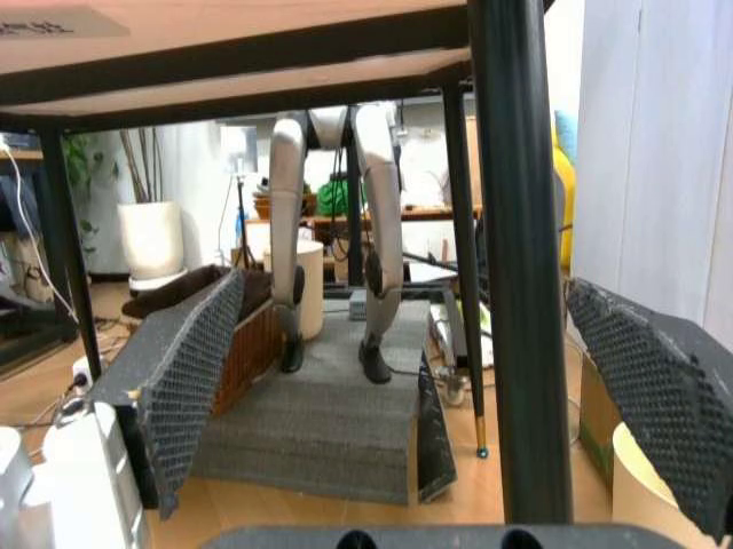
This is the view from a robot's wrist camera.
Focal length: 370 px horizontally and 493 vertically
Could you tell me how far apart pixel <418, 351> and pixel <52, 391> really are?
a) 9.2 ft
b) 4.8 ft
Answer: b
What's the difference between how far pixel <196, 167> is and how far pixel <336, 344> is from the camera?
a) 2.7 ft
b) 1.0 ft
c) 4.3 ft
d) 1.7 ft
Answer: c
Identify the one closer to the camera: pixel <357, 31> or pixel <186, 190>.
a) pixel <186, 190>
b) pixel <357, 31>
Answer: b
